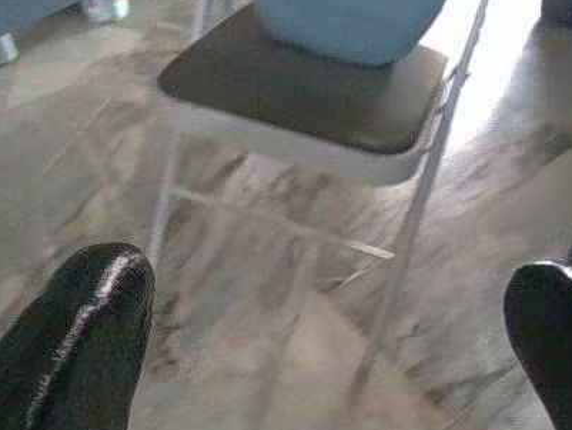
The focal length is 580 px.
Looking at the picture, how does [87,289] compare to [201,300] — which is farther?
[201,300]

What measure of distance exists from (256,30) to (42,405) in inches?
34.84

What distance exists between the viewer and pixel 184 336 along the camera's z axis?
0.959 meters

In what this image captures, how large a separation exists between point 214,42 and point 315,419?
0.581 m

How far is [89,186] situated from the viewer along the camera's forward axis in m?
1.207

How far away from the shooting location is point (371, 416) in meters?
0.880

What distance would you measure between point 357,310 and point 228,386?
266 mm

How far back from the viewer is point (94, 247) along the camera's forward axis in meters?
0.094

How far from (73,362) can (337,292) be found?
99.5 cm

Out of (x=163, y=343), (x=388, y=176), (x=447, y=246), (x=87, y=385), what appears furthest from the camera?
(x=447, y=246)

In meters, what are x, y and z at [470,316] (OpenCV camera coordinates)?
(0.331, 0.183, 1.029)

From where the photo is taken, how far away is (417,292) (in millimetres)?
1061

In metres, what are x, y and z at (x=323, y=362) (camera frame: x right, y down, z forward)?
(0.061, 0.242, 0.942)

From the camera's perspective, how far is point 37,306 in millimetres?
77

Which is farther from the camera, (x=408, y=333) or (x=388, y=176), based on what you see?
(x=408, y=333)

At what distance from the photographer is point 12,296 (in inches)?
39.18

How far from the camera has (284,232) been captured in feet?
3.759

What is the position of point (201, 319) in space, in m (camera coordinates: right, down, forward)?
(-0.142, 0.179, 0.985)

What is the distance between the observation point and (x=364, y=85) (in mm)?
813

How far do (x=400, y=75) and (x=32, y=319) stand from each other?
2.689ft

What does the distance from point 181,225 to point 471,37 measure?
62.2 cm

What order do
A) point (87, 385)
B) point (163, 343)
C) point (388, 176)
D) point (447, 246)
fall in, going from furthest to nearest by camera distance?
point (447, 246) > point (163, 343) > point (388, 176) > point (87, 385)

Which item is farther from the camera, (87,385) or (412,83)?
(412,83)
